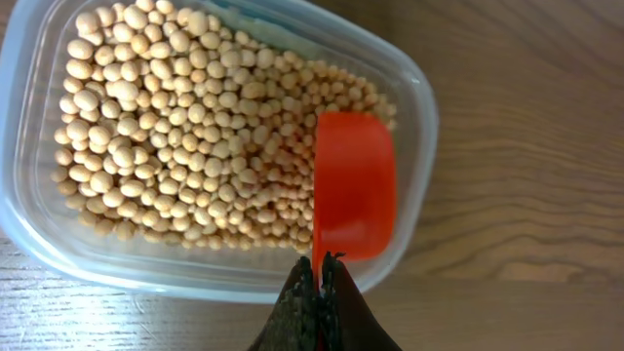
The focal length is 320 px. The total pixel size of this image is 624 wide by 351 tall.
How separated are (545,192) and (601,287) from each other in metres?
0.167

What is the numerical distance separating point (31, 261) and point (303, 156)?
155mm

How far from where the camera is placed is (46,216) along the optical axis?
0.349 ft

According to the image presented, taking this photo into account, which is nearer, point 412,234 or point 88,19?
point 88,19

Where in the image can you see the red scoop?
(353, 185)

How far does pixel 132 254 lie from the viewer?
12.1cm

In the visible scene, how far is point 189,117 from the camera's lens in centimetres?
12.7

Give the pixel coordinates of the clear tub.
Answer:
(420, 111)

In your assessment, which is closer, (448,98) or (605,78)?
(448,98)

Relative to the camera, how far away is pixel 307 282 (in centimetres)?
8.4

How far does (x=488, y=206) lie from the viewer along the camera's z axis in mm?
281

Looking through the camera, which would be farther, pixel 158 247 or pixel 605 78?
pixel 605 78

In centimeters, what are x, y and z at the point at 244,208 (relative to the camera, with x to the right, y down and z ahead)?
(-2.9, 1.5, 14.2)

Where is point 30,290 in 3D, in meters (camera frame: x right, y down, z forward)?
(-0.149, 0.062, 0.167)

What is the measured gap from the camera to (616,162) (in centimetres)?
33.6

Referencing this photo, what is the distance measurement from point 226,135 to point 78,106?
0.052m

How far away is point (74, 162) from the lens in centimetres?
11.6

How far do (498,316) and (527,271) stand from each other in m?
0.053

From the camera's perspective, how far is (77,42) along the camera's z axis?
0.344ft
